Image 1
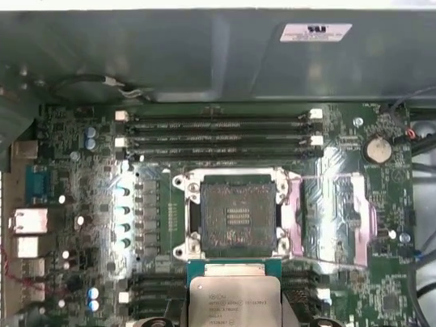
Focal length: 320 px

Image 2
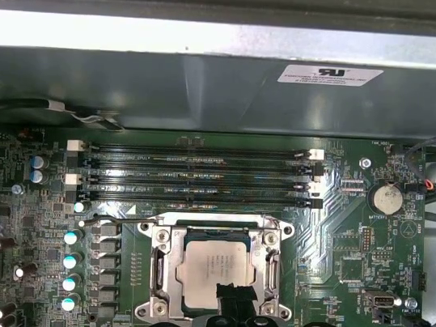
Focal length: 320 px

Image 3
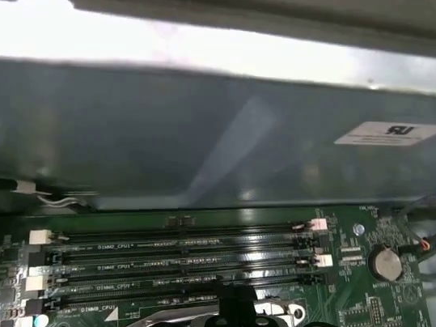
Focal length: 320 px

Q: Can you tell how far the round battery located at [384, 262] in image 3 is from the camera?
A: 20.5 cm.
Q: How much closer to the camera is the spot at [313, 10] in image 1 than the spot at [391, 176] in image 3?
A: 3.3 cm.
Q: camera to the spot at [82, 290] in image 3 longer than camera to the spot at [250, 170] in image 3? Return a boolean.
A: True
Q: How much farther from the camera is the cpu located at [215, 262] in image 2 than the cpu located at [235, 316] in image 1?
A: 6.3 cm.
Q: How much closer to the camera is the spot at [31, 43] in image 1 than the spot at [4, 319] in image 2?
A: 3.1 cm.
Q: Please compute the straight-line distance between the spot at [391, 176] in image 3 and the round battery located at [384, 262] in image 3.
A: 8.5 cm.
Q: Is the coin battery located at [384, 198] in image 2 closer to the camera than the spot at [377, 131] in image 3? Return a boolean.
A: False
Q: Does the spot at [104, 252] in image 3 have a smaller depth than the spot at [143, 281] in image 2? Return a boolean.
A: True
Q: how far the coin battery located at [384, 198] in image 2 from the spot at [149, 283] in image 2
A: 16.6 cm.
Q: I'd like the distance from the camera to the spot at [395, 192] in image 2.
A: 21.5 cm.
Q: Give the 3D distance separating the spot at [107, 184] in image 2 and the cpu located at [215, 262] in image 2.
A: 8.6 cm.
